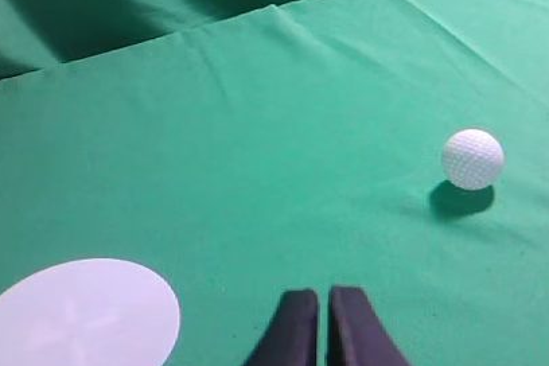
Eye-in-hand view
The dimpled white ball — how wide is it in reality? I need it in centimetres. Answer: 3.9cm
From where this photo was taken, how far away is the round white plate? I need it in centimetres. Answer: 38.0cm
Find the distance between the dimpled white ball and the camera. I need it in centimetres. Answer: 42.1cm
